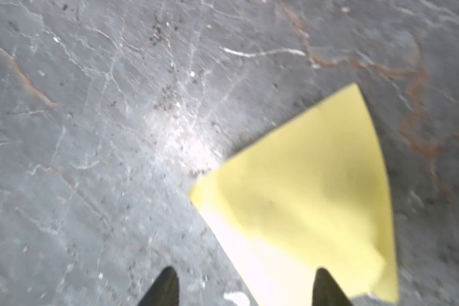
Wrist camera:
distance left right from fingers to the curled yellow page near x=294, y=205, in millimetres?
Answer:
18 mm right
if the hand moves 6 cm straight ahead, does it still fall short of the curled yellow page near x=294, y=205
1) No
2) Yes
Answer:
1
